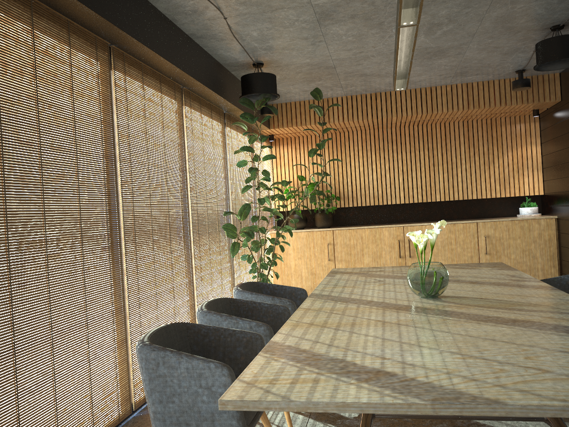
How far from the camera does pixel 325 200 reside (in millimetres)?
9503

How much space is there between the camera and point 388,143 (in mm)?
9244

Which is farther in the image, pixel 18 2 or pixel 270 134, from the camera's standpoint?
pixel 270 134

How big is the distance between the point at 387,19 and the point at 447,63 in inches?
81.2

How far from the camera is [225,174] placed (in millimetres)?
6814

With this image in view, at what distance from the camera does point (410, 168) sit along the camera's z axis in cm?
917

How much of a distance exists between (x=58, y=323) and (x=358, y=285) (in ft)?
7.77

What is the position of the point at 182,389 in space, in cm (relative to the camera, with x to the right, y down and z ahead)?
(-54, 94, 263)

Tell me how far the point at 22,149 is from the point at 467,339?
2.74 metres

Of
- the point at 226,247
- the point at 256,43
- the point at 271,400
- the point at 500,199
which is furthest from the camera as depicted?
the point at 500,199

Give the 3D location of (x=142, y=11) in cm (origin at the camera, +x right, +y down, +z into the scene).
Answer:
(-119, -169, 413)

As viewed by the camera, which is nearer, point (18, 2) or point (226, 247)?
point (18, 2)

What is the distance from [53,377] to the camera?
10.3 feet

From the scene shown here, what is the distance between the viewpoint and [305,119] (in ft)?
27.9

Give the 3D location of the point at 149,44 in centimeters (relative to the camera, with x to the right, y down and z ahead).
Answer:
(-116, -145, 422)

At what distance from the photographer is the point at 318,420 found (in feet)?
12.3

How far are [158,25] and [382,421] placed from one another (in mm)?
3800

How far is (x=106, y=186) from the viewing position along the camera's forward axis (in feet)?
13.2

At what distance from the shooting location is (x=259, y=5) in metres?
4.50

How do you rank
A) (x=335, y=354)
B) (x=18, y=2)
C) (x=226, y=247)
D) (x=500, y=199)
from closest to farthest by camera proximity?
(x=335, y=354), (x=18, y=2), (x=226, y=247), (x=500, y=199)

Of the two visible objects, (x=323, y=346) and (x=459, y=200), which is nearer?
(x=323, y=346)

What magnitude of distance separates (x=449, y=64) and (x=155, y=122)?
4206 millimetres

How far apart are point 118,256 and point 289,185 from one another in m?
5.93
